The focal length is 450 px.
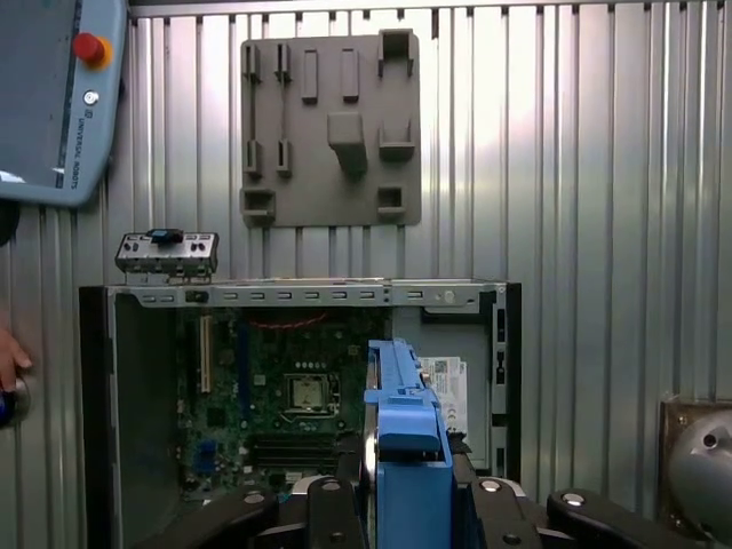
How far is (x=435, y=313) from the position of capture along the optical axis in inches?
14.11

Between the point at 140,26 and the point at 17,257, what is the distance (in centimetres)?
31.7

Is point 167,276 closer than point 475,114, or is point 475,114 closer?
point 167,276

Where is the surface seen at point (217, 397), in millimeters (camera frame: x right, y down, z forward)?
(-172, 136, 523)

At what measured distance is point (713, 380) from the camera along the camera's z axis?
1.691 feet

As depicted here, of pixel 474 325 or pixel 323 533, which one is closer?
pixel 323 533

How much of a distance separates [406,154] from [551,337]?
0.877 feet

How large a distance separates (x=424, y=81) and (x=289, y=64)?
15.6cm

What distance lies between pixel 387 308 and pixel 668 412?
0.344 m

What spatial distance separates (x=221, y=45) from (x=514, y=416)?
20.19 inches

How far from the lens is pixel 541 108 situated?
51.6 cm

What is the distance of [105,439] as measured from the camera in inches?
14.67

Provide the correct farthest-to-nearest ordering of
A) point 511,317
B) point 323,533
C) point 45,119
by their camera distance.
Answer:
point 45,119 → point 511,317 → point 323,533

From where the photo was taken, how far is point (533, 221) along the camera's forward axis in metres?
0.519

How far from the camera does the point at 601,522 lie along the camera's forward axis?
0.099 metres

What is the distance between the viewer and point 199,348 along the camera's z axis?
519 mm

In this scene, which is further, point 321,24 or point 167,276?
point 321,24

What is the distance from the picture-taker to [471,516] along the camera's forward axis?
105mm

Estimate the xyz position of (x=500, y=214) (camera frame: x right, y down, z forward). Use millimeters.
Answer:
(155, -76, 520)

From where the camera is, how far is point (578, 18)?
0.513m

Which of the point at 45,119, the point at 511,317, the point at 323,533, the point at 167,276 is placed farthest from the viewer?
the point at 45,119

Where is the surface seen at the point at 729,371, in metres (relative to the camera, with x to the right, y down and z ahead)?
(0.418, 0.105, 0.514)

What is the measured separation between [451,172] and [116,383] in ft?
1.315
